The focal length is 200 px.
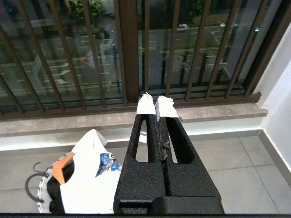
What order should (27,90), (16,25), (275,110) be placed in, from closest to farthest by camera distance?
1. (16,25)
2. (27,90)
3. (275,110)

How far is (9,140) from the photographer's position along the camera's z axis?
128.6 centimetres

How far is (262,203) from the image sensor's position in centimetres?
118.9

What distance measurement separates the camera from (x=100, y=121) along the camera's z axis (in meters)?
1.244

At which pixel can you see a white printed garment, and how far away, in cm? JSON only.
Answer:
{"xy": [89, 182], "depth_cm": 90.6}

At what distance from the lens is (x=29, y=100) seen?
1196mm

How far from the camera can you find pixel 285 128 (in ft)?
4.045

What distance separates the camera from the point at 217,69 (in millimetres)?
1114

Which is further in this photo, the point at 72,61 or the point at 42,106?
the point at 42,106

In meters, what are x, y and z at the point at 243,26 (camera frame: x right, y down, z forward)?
(0.487, -0.412, 0.991)

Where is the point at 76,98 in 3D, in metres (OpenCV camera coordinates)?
(-0.435, -0.068, 1.228)

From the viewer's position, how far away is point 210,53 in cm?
107.4

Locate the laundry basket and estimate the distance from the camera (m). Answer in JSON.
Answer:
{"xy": [41, 187], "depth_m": 0.916}

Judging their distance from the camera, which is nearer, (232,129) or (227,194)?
(227,194)

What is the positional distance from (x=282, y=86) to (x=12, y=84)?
5.064 feet

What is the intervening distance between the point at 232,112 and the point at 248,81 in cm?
21.8

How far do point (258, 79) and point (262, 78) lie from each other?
1.13 inches

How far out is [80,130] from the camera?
1236mm

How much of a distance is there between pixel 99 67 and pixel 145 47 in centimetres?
27.7
